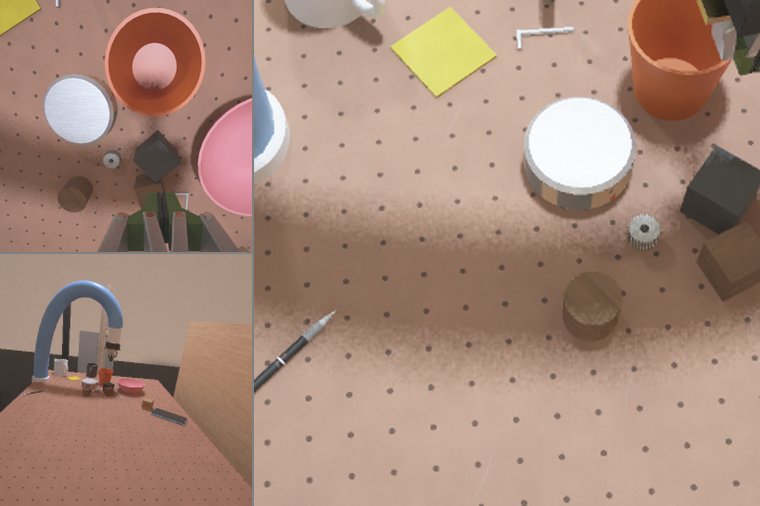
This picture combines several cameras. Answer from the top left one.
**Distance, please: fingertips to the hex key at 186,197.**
about 7.5 in

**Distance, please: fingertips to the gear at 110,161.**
about 6.6 in

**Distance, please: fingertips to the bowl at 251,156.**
about 8.1 in

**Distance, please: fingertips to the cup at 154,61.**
about 7.1 in

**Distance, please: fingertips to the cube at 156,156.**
about 4.7 in

